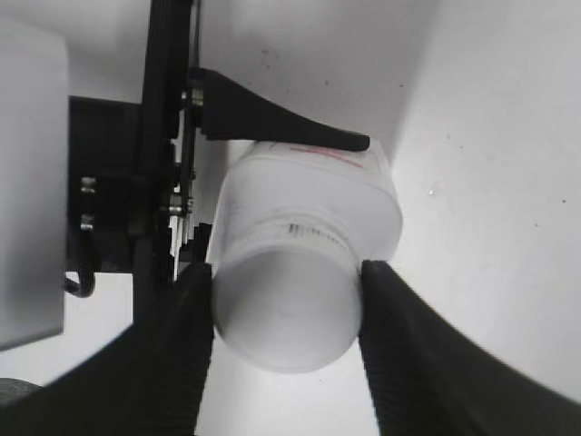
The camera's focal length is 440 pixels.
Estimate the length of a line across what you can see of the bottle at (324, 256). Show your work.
Physical size ≈ 5.8 cm
Edge pixels: (207, 258), (391, 255)
Apparent size = sqrt((391 - 207)^2 + (258 - 255)^2) = 184 px
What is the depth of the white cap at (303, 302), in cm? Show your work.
Physical size ≈ 3.7 cm
Edge pixels: (215, 319), (359, 293)
Apparent size = sqrt((359 - 215)^2 + (319 - 293)^2) = 146 px
Distance from the camera = focal length * physical size / apparent size = 440 * 3.7 / 146 = 11.2 cm
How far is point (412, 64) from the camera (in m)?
0.208
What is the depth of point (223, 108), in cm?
15.8
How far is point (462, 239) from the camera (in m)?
0.232
